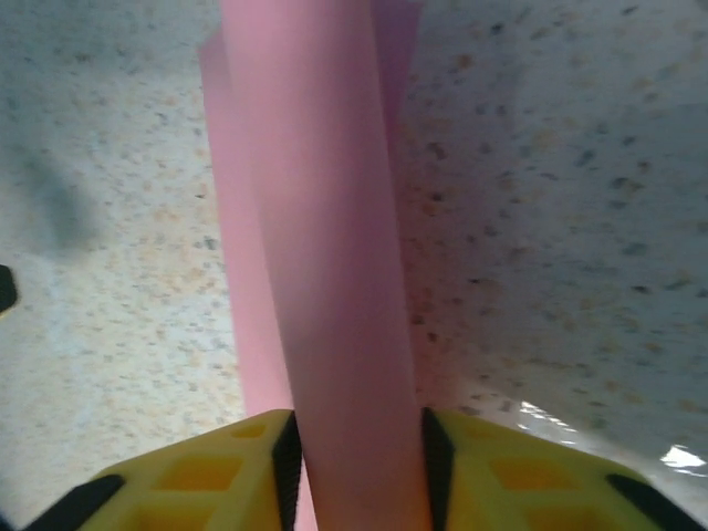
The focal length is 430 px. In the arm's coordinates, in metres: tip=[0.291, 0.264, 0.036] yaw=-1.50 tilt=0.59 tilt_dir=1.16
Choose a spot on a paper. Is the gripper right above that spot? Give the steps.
Paper: at (308, 188)
Spot straight below the gripper: (362, 430)
Offset right in the image: about -0.003 m
Offset up in the image: about 0.050 m
Image right, in the arm's axes = (cos(yaw), sin(yaw)) = (cos(-1.50), sin(-1.50)) = (0.071, -0.997)
Image up, in the arm's axes = (-sin(yaw), cos(yaw)) = (0.997, 0.071)
Move = offset right * image right + offset up * image up = -0.003 * (0.071, -0.997) + 0.050 * (0.997, 0.071) = (0.050, 0.007) m
New position = tip + move = (0.291, 0.264) + (0.050, 0.007) = (0.341, 0.271) m
Distance to move = sqrt(0.050^2 + 0.007^2) = 0.050 m
Lined up (within 0.02 m)? 0.050 >= 0.02, so no
